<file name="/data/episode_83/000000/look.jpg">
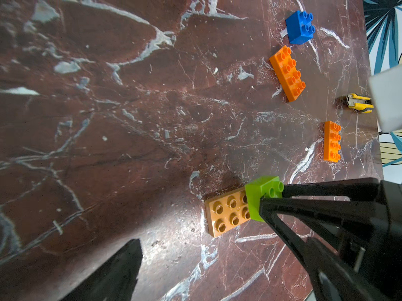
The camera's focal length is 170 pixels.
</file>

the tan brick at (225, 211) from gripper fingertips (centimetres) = 6.7
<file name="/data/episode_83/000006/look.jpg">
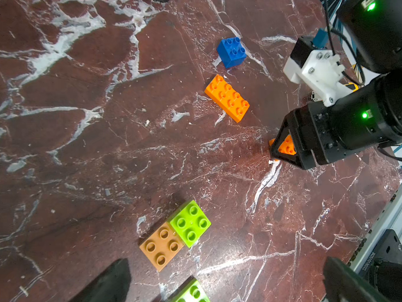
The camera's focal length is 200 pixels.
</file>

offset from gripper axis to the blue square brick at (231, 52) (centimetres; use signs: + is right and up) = 0.9, 7.8
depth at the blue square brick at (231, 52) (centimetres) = 28.9
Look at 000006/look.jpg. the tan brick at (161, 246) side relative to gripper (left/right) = left
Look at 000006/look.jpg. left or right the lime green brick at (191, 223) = left
